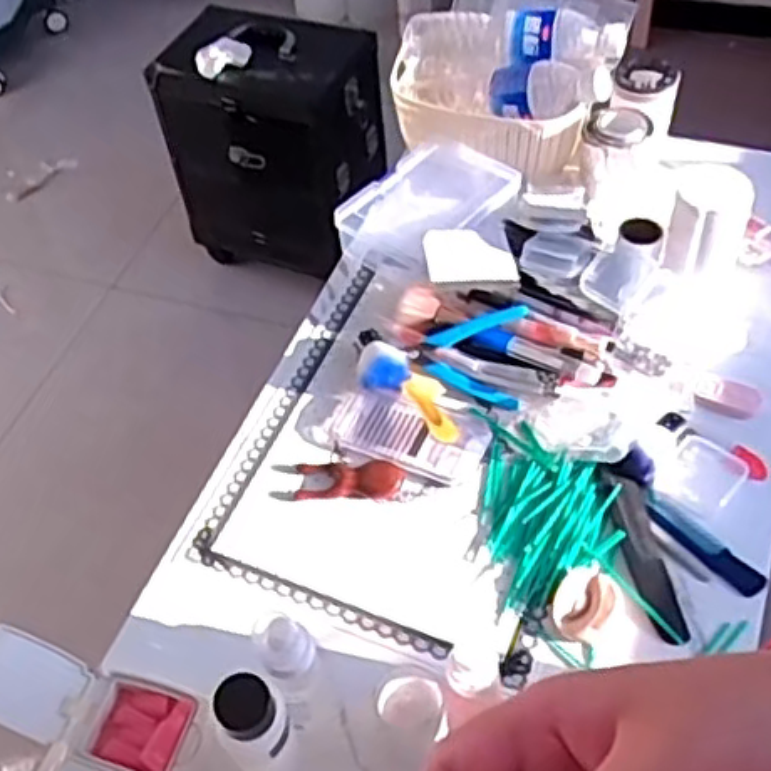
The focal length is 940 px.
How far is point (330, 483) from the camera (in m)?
0.788
